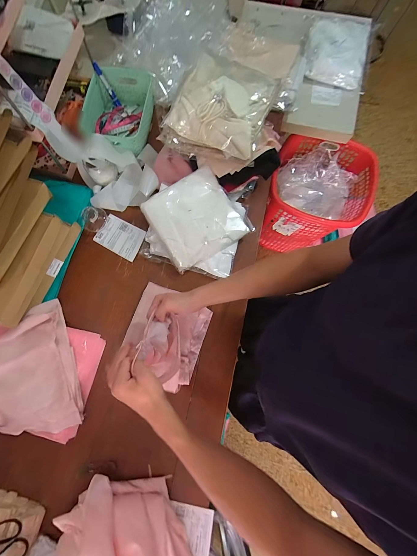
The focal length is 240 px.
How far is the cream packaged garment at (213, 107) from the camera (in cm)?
62.9
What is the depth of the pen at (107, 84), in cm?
78.3
